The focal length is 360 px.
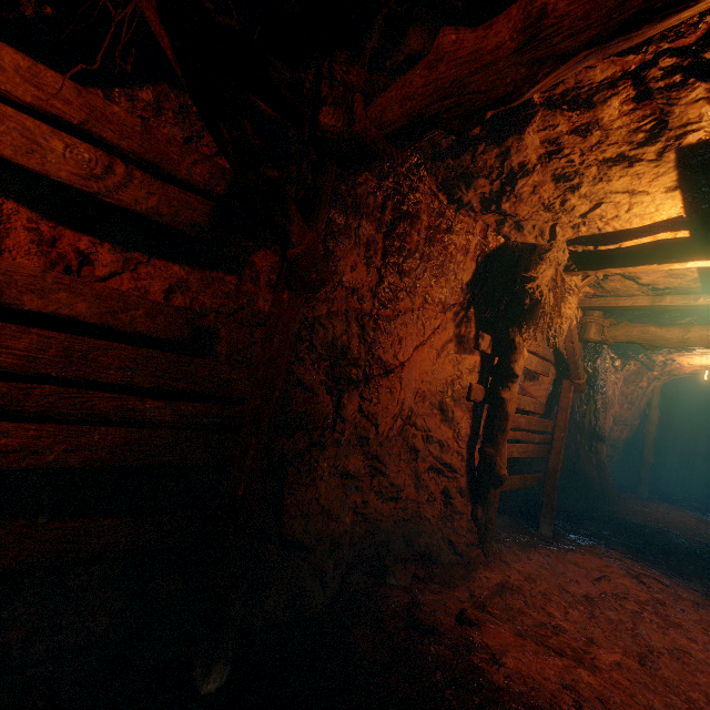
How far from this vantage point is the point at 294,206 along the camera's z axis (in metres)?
2.27

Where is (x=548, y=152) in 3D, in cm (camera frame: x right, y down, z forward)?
(176, -184, 322)

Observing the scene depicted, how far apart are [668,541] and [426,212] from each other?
8230 millimetres

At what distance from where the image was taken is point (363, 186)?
3598 mm

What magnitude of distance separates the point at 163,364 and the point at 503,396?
4.13 meters

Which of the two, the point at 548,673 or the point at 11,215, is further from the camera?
the point at 548,673

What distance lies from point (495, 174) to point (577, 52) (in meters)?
2.27

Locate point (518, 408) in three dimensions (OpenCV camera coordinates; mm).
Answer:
(2672, 879, 5797)

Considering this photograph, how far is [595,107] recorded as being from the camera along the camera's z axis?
102 inches

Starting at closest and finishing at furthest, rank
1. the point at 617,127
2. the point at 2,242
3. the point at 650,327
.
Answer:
1. the point at 2,242
2. the point at 617,127
3. the point at 650,327

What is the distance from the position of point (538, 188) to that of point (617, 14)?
261 cm

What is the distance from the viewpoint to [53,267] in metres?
2.11

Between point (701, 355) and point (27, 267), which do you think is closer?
point (27, 267)

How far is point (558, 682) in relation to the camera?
2.71m

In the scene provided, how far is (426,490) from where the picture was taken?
15.7 ft

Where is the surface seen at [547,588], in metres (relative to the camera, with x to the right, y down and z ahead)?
(2.38, 2.89, 4.40)

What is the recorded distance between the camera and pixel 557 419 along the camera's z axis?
675 centimetres

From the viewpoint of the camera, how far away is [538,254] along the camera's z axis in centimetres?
496

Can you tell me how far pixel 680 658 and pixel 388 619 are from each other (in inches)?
119

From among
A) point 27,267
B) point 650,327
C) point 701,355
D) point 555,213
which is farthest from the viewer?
point 701,355

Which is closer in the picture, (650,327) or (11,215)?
(11,215)

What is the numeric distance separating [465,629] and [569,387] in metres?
5.00

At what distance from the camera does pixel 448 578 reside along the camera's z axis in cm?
424
